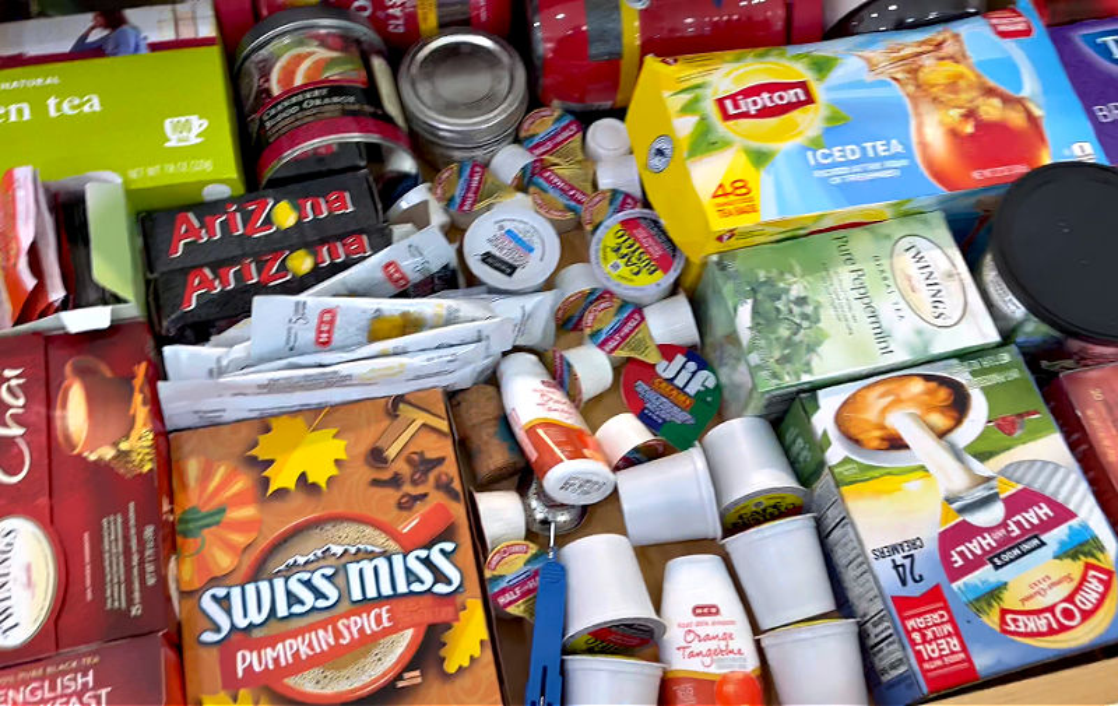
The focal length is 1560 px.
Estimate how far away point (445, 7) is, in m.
0.806
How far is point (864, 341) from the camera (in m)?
0.700
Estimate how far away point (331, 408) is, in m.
0.706
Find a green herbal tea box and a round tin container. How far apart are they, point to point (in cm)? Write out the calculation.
Green herbal tea box: at (837, 311), depth ≈ 70.5 cm
Round tin container: at (320, 97), depth ≈ 74.7 cm
Offset across the image ≈ 26.1 cm
Depth offset = 74.7 - 70.5 = 4.2 cm
Total distance = √(offset across the image² + depth offset²) = √(26.1² + 4.2²) = 26.4 cm
